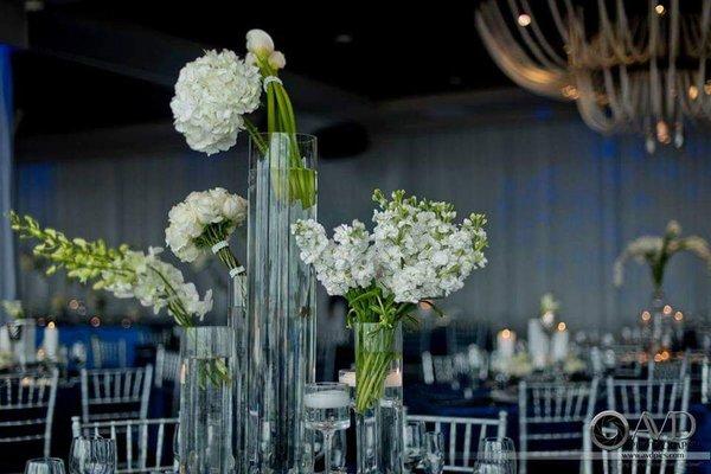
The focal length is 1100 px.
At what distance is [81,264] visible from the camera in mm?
2375

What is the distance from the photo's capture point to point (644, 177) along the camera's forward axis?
11.5 metres

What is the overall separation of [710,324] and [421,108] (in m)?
4.71

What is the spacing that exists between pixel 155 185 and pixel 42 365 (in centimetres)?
734

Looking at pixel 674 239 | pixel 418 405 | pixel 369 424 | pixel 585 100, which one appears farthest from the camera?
pixel 674 239

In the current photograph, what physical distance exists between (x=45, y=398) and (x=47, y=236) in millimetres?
4386

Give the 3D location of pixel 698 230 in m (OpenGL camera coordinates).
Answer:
(3.47, 0.07, -11.13)

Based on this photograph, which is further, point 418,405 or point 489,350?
point 489,350

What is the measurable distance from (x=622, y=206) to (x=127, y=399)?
6.63 metres

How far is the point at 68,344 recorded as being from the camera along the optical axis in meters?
11.8

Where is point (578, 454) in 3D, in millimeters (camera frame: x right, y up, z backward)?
(1043, -1015, -5141)

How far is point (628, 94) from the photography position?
21.3 feet

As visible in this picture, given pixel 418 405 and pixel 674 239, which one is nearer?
pixel 418 405

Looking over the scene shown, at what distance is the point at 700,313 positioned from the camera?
10.9 metres

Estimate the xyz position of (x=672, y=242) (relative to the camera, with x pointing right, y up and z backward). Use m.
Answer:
(2.79, -0.05, -9.68)

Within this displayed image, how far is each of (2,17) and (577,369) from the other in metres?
5.26

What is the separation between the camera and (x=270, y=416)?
2.33m

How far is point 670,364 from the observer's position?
261 inches

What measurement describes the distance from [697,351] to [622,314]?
3.86 m

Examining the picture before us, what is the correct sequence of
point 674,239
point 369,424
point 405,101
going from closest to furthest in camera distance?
point 369,424
point 674,239
point 405,101

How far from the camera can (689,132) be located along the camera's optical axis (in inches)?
432

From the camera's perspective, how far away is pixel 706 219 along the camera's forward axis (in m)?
11.1

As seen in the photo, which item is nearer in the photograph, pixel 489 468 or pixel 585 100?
pixel 489 468
